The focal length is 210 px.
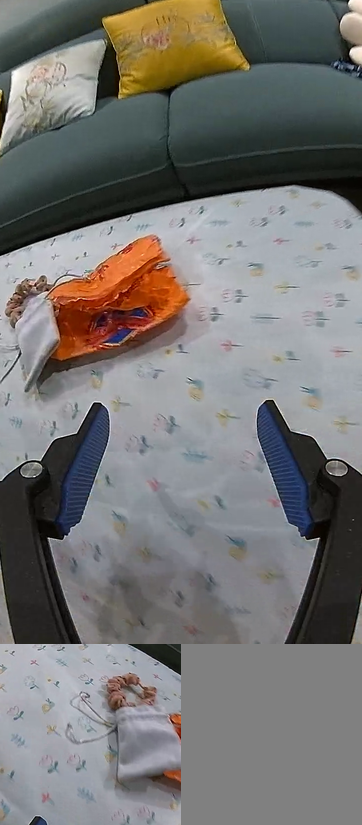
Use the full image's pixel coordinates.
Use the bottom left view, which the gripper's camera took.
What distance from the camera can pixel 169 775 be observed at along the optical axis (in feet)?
0.747

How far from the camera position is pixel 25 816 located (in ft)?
0.648

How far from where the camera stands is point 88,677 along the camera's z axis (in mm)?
304

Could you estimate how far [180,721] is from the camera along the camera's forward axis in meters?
0.245

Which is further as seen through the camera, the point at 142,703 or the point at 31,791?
the point at 142,703

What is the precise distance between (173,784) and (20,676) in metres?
0.252

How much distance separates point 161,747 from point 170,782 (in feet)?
0.179

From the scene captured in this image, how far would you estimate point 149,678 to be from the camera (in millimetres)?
331

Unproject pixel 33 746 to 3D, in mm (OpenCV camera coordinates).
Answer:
(-66, 12, 237)

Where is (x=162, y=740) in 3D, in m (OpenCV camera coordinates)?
(0.081, 0.006, 0.231)

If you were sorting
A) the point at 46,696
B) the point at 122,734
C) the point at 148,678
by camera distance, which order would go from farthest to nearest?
the point at 148,678, the point at 46,696, the point at 122,734

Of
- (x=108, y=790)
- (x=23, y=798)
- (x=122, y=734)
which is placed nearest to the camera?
(x=23, y=798)

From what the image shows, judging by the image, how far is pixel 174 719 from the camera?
0.820 ft

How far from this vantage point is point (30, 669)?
11.45 inches

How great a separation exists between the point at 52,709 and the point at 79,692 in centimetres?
4.6

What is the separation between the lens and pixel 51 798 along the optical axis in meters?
0.213

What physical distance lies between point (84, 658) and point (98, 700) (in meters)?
0.084

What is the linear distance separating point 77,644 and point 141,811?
0.277m

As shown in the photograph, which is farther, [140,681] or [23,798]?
[140,681]

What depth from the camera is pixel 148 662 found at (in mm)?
353

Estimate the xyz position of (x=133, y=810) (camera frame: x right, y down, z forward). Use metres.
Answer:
(0.046, 0.084, 0.222)

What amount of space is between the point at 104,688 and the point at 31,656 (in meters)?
0.125

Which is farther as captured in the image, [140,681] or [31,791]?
[140,681]
